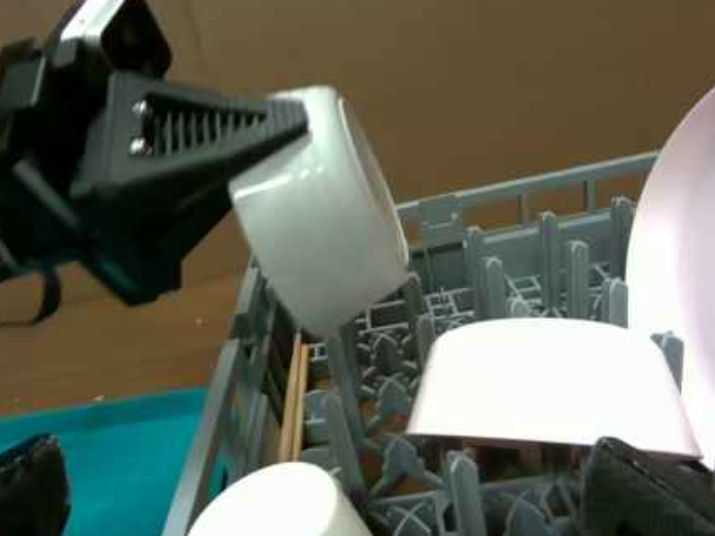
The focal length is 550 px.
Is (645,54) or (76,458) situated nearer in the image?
(76,458)

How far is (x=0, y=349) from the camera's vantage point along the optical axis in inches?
23.03

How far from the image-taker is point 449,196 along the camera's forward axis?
439 mm

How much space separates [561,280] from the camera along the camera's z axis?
1.431 feet

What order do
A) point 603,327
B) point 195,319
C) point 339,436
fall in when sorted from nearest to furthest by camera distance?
point 603,327 < point 339,436 < point 195,319

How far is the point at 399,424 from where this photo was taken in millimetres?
356

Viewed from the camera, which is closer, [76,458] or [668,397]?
[668,397]

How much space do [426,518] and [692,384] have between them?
14.7cm

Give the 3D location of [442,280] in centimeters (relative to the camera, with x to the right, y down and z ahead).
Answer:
(7.1, 1.1, 46.3)

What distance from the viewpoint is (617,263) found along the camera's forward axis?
1.409 ft

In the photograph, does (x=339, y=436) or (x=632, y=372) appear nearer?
(x=632, y=372)

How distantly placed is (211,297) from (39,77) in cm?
43.4

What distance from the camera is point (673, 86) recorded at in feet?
1.82

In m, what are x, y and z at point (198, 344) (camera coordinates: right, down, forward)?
(-0.153, 0.073, 0.513)

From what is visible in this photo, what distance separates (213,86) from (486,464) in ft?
1.50

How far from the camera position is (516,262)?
0.45 m

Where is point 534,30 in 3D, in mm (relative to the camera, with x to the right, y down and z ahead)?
(170, -228, 532)

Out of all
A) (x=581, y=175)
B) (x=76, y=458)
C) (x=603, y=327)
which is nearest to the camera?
(x=603, y=327)

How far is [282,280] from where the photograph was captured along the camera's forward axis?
19.7cm

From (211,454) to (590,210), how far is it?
0.35m

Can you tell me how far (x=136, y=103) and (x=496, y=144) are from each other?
0.45 metres

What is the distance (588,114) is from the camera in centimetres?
56.6
